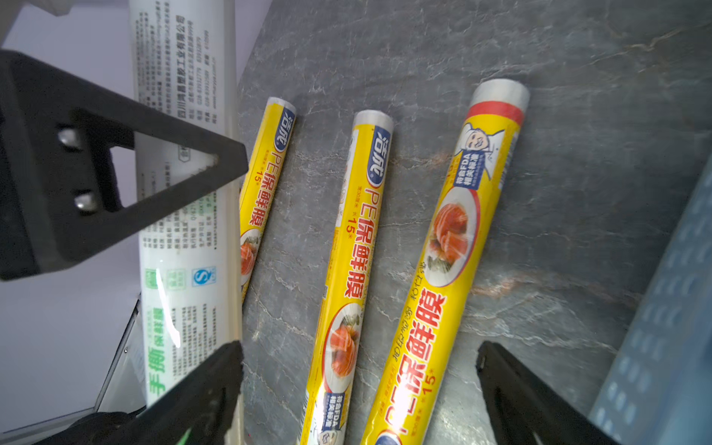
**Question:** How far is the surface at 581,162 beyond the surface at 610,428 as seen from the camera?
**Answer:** Depth difference is 3.7cm.

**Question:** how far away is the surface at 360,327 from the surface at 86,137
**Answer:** Close to 20.5cm.

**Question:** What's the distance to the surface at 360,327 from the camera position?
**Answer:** The surface at 360,327 sits about 22.7cm away.

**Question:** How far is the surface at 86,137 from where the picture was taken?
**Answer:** About 8.6cm from the camera.

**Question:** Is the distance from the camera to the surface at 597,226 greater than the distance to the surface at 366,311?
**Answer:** no

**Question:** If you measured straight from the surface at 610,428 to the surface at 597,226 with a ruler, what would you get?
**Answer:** Around 10.8cm, point to point.

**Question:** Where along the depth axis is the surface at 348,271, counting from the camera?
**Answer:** 22.0cm or so.

